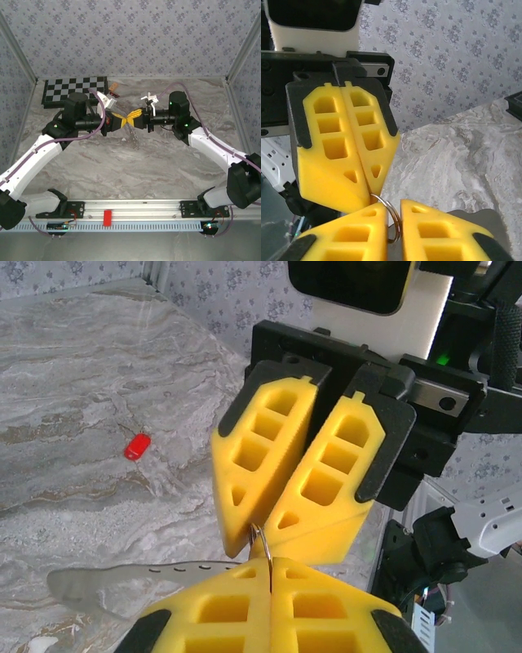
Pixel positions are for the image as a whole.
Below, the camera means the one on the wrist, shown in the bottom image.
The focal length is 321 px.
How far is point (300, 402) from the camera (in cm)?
11.3
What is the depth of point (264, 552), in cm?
9.2
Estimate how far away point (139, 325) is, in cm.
61.5
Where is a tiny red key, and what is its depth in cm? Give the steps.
Location: (136, 446)
Endpoints: (127, 459), (147, 434)
Apparent size = √((147 − 127)² + (459 − 434)²) = 32 px
True size ≈ 4.6 cm
Depth = focal length × true size ÷ apparent size = 321 × 4.6 ÷ 32 = 46.1 cm
